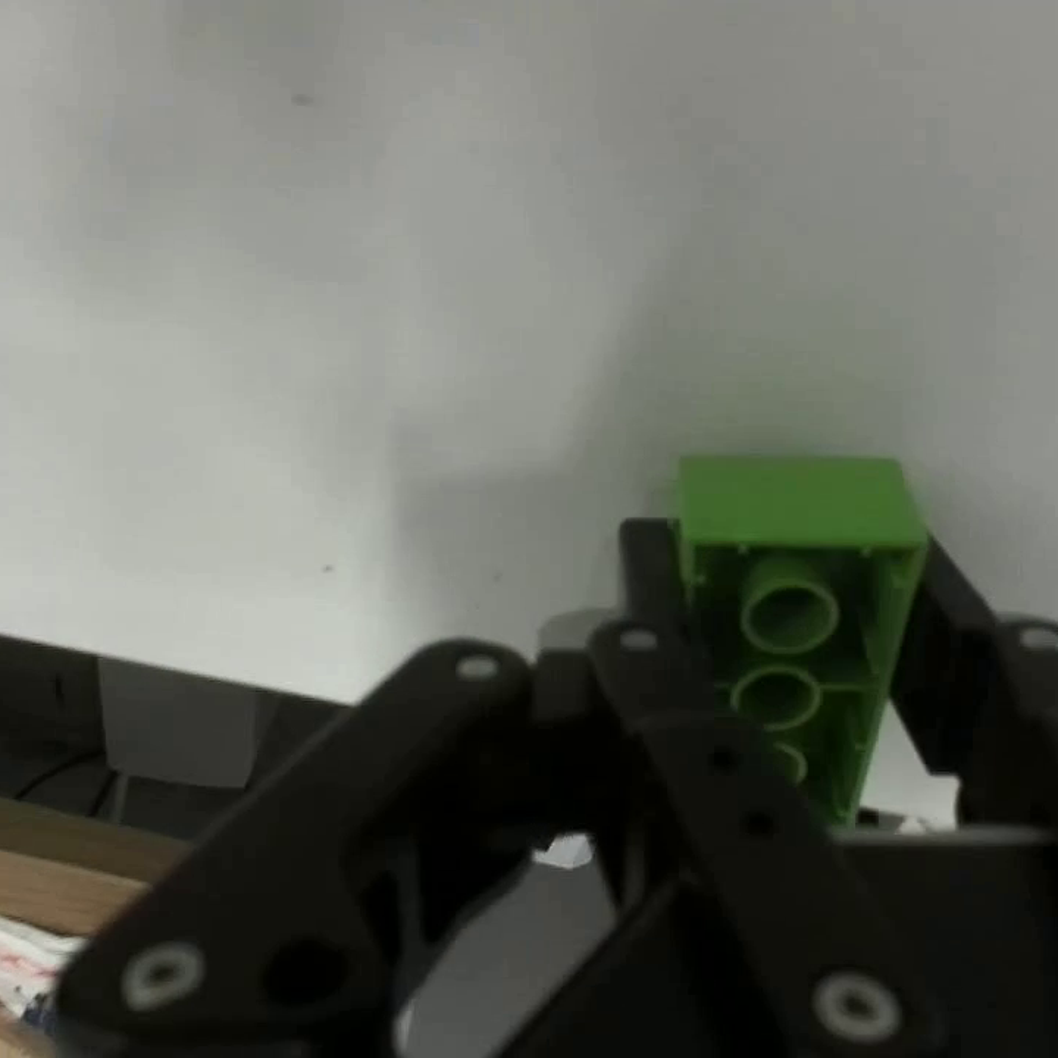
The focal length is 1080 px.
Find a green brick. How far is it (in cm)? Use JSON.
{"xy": [798, 526], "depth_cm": 14.4}
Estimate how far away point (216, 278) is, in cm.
15.5
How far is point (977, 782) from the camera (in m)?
0.13
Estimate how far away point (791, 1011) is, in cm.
6.7
